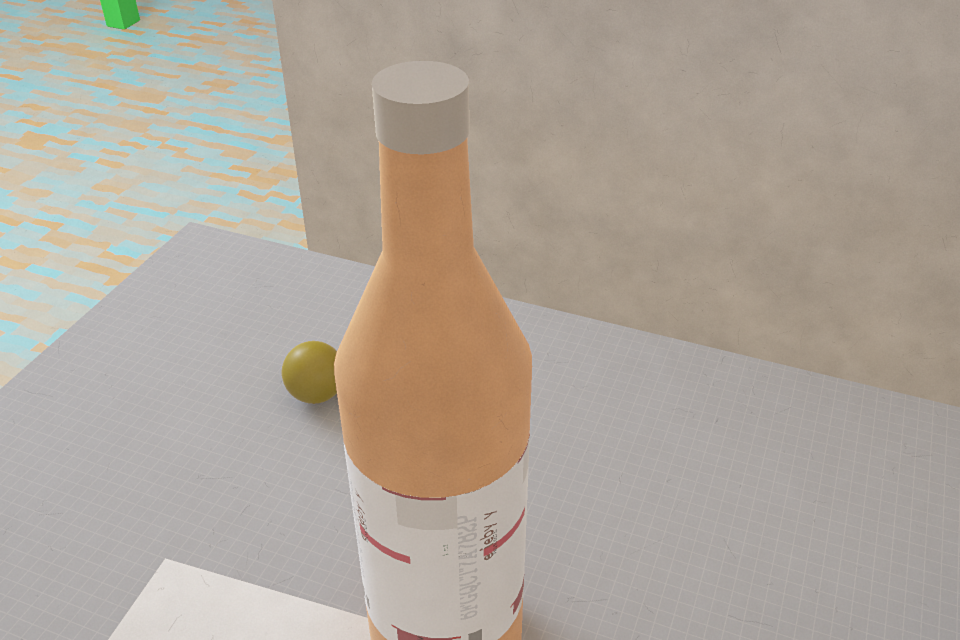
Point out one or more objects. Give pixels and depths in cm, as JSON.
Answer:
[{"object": "bottle", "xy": [434, 388], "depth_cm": 33.8}]

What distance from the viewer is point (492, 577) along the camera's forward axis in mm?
409

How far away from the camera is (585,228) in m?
0.859

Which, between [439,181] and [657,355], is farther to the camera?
[657,355]

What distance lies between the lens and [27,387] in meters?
0.633

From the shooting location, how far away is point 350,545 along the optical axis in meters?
0.533

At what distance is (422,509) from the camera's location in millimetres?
370

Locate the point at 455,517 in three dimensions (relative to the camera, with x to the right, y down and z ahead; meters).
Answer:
(-0.009, 0.076, 0.374)

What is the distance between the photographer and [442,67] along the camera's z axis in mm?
306

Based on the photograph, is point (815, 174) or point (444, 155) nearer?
point (444, 155)

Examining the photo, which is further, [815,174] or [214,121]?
[214,121]

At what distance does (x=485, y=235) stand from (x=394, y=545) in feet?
1.792

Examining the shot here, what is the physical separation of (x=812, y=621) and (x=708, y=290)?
399 millimetres

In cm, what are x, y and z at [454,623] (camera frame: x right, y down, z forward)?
(-1.1, 13.1, 41.9)

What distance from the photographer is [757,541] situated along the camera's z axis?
0.534 metres

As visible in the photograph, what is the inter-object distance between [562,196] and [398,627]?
1.633 ft

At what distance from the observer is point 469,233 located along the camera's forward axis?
1.077 feet

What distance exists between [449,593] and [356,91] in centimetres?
56.8
